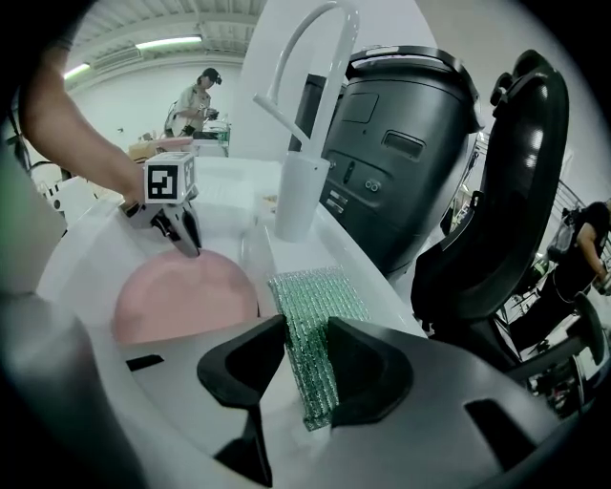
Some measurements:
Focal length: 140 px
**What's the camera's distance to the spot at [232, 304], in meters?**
about 0.250 meters

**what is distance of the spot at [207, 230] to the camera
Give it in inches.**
about 13.8 inches

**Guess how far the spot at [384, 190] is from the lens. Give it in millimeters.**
about 407 millimeters

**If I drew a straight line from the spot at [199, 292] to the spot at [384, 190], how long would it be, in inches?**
about 22.1 inches

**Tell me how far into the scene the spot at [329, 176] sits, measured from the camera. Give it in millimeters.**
about 585 millimeters

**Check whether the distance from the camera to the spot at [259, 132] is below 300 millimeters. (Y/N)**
N

